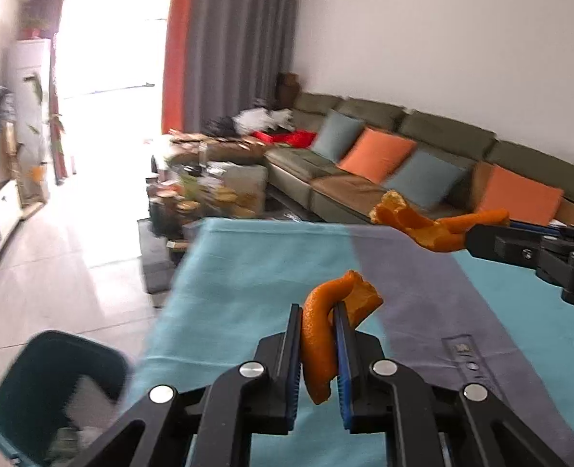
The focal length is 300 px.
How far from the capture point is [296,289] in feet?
1.089

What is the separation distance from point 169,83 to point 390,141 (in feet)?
8.695

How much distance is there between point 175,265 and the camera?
91.8 cm

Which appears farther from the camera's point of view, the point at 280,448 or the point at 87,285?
the point at 87,285

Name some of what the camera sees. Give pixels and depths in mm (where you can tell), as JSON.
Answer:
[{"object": "curled orange peel", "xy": [327, 335], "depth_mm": 104}, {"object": "teal trash bin", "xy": [53, 388]}, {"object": "white floor tiles", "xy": [87, 252], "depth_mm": 1667}]

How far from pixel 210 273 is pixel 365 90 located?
8.721ft

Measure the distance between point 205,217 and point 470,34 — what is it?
83.32 inches

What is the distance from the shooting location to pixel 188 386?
0.208 metres

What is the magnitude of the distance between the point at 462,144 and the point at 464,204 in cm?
40.5

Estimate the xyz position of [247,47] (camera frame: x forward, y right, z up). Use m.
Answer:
(3.184, -0.556, 2.320)

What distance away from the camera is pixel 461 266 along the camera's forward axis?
40.3 centimetres

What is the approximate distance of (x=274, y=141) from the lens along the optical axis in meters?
2.618

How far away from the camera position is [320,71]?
9.874 feet

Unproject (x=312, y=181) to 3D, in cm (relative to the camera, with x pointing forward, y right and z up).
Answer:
(187.8, 16.1, 33.0)

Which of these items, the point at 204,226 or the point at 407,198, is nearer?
the point at 204,226

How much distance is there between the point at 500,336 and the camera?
26.8cm

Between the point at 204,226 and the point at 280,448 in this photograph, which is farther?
the point at 204,226

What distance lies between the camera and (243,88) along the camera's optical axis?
3424 mm
